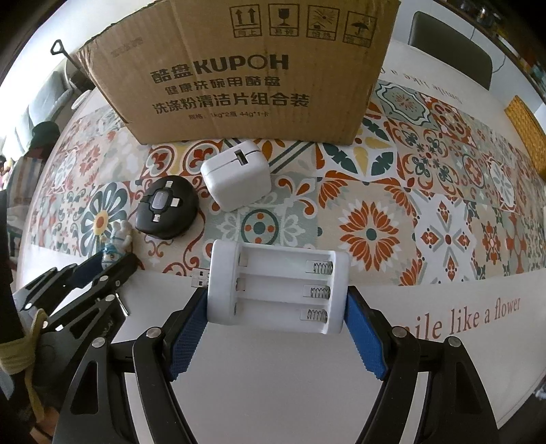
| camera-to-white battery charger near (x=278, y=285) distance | 0.107 metres |
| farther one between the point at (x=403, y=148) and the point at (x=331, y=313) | the point at (x=403, y=148) |
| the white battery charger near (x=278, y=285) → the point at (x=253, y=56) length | 0.141 metres |
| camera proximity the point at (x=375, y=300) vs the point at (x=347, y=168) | the point at (x=375, y=300) |
